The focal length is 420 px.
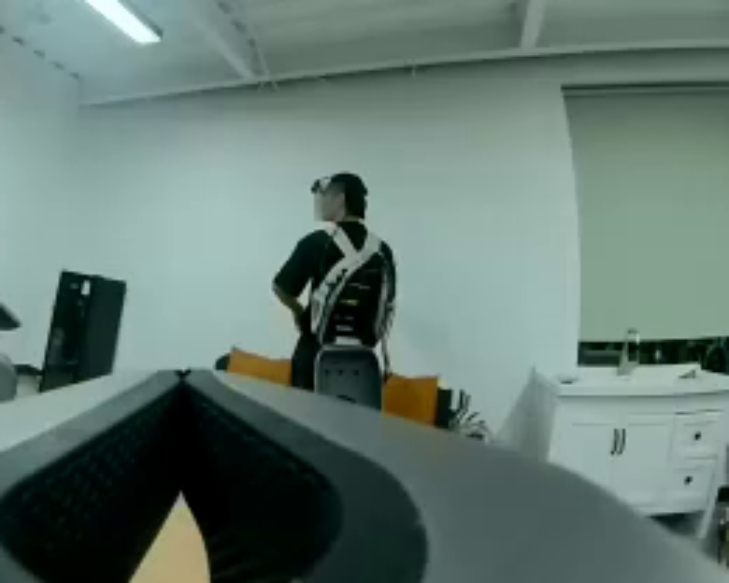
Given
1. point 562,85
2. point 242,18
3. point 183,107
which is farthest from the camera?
point 183,107

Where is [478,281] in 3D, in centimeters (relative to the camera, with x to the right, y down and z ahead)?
(66.2, -4.5, 268.6)

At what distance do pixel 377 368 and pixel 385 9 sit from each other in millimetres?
2035

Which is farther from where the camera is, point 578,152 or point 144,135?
point 144,135

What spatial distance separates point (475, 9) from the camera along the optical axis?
2.35 m

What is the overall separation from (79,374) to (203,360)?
0.92 meters

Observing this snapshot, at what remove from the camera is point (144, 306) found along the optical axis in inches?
119.18

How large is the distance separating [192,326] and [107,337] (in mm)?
706

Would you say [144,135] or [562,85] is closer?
[562,85]

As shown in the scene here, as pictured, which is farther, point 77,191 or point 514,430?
point 77,191

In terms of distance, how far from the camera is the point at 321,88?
2876mm

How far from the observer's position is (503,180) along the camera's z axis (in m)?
2.69

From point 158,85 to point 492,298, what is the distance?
9.637 ft

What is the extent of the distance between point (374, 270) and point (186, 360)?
1.74 metres

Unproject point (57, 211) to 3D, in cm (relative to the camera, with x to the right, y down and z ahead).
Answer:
(-271.8, -60.9, 312.5)

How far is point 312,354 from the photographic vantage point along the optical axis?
201.1 cm

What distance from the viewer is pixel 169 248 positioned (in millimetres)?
3012

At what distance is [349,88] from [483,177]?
1.09 meters

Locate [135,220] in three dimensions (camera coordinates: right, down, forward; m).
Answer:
(-1.800, -0.519, 3.066)

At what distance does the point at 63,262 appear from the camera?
315.6cm

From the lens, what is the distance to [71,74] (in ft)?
9.55

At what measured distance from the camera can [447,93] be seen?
2740 mm

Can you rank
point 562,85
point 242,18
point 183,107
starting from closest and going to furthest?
point 242,18, point 562,85, point 183,107
